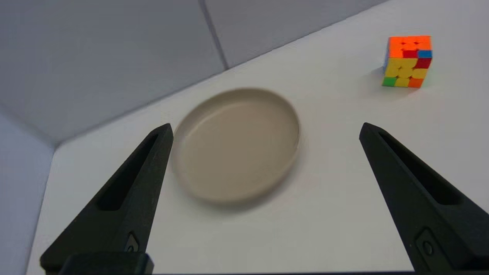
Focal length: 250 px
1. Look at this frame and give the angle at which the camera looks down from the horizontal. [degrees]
49°
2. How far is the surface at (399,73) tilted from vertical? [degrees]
1°
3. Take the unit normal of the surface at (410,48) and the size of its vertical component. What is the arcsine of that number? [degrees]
89°
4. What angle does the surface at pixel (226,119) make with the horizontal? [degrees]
4°
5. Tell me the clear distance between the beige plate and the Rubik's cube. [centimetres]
14.9 cm
